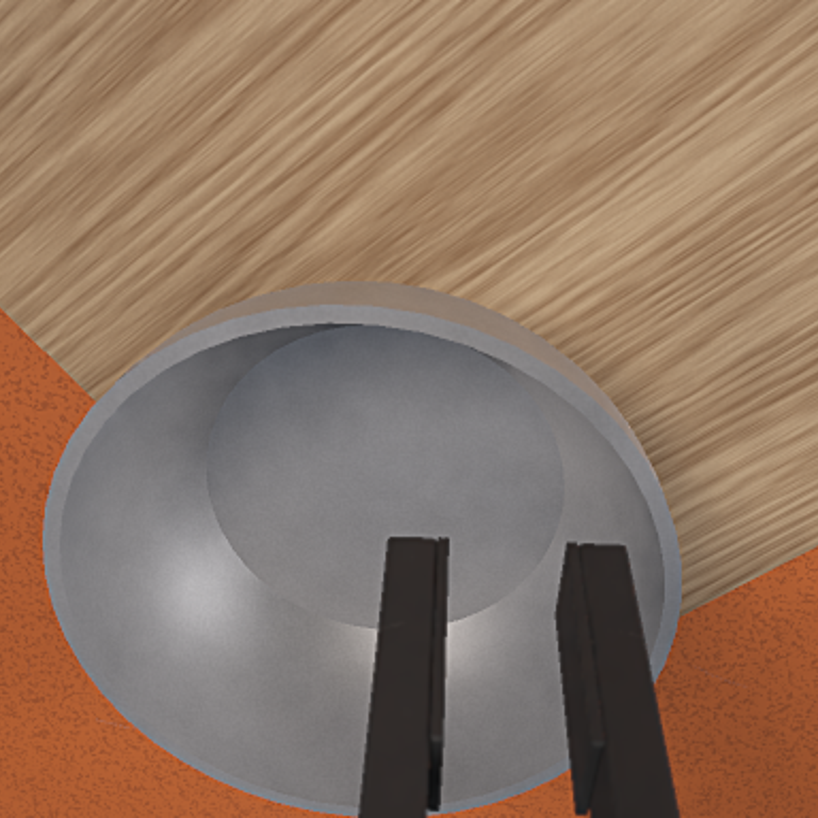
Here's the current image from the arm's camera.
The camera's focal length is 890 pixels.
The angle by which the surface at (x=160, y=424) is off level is 59 deg.
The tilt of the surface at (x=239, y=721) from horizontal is 79 deg.
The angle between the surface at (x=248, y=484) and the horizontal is 0 deg.
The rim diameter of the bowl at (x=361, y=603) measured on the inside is 0.130 metres.
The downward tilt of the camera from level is 62 deg.
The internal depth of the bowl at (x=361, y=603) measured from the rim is 0.045 metres.
